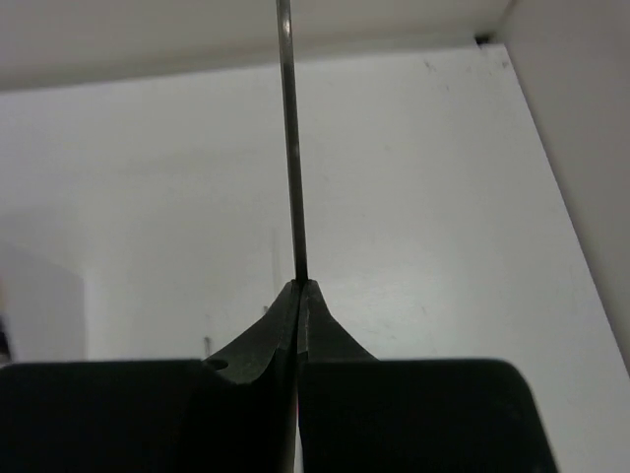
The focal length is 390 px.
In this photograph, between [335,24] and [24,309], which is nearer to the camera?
[24,309]

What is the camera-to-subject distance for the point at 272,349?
0.270 feet

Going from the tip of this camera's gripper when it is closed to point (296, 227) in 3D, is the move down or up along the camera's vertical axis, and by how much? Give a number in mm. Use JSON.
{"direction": "up", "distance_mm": 32}

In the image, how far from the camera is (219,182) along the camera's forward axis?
0.438 metres

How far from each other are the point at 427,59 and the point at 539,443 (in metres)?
0.545

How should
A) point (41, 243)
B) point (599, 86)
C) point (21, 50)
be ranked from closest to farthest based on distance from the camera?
point (599, 86) < point (41, 243) < point (21, 50)

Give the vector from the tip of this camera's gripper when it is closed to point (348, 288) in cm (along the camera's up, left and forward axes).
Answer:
(-3.1, -3.8, 25.0)

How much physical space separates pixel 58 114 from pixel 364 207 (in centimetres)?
38.5

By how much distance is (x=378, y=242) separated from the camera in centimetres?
41.6

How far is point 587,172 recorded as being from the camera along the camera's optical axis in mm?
407

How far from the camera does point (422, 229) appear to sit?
421mm

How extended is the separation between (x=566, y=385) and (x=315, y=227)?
290 mm

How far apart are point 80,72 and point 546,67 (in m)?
0.572

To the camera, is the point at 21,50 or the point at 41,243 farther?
the point at 21,50

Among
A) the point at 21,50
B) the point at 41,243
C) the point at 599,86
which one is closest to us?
the point at 599,86

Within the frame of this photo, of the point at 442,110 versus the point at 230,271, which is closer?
the point at 230,271

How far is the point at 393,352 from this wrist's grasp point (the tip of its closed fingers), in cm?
26.0

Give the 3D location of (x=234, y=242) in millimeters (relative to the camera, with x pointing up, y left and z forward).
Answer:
(-4, 87, 415)

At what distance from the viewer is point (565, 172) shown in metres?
0.438

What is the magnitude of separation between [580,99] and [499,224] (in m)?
0.153

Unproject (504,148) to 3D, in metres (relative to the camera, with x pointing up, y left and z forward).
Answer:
(0.107, -0.221, 0.456)

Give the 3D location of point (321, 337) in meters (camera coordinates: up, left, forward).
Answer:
(-0.023, -0.001, 0.090)

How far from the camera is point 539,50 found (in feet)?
1.487

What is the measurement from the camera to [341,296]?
397mm

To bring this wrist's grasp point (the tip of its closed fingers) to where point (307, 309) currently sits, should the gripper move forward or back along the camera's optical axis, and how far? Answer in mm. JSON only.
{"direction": "back", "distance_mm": 39}

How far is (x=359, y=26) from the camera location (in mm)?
490

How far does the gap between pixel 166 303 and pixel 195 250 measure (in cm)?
6.0
